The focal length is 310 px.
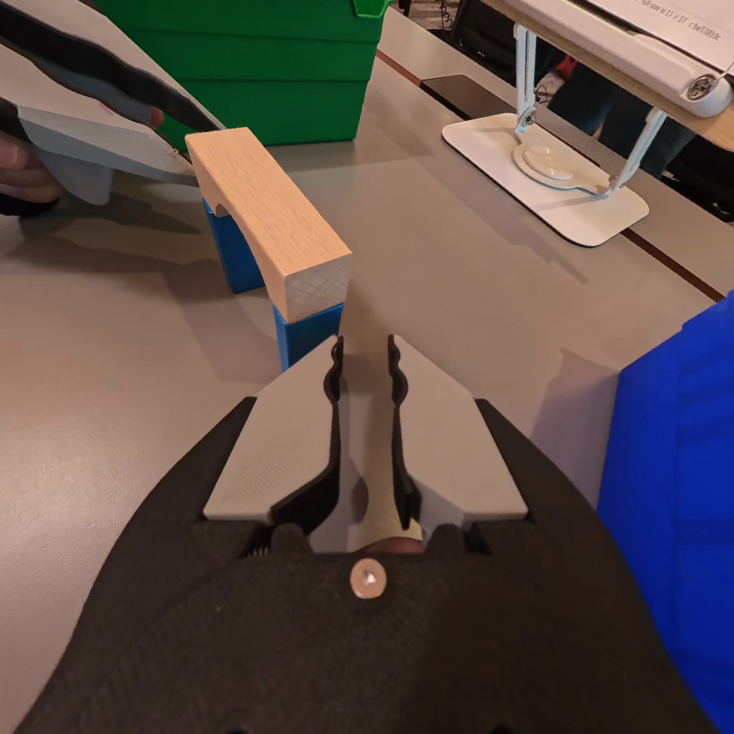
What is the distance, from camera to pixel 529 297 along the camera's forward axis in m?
0.257

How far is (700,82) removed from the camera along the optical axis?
0.608ft

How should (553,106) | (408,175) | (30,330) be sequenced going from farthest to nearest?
(553,106) > (408,175) > (30,330)

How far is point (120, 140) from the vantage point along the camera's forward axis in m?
0.134

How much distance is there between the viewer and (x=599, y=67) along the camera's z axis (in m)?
0.225

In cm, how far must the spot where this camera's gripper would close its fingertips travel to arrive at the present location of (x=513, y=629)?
12.2

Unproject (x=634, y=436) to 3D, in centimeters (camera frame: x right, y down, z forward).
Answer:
(15.6, 4.1, 17.9)

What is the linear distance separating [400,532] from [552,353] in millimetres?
173

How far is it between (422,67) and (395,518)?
60.5cm

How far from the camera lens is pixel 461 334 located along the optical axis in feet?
0.738

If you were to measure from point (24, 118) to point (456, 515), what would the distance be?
0.671 ft

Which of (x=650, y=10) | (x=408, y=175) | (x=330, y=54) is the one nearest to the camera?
(x=650, y=10)

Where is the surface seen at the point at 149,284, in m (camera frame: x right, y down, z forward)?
(-0.140, -0.053, 0.199)

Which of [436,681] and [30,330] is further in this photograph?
[30,330]

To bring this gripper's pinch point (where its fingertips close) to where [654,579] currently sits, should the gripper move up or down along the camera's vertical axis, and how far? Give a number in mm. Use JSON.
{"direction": "down", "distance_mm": 100}

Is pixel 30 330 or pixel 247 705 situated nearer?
pixel 247 705

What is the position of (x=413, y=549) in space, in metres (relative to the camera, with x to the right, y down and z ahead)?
(0.023, 0.090, 0.151)

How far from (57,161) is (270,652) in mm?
222

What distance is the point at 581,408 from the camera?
0.212 m

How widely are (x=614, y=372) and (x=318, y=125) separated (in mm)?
337

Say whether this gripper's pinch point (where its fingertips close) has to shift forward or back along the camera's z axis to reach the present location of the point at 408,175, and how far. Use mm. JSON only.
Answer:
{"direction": "forward", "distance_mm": 160}

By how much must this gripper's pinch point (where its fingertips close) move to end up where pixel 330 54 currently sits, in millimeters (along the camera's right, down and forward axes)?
(-29, -238, 96)

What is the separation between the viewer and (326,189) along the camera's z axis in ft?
0.913

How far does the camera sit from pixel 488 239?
11.24 inches

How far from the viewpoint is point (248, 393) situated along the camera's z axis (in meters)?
0.177

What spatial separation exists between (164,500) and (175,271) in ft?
0.624

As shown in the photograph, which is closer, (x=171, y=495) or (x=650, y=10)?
(x=171, y=495)
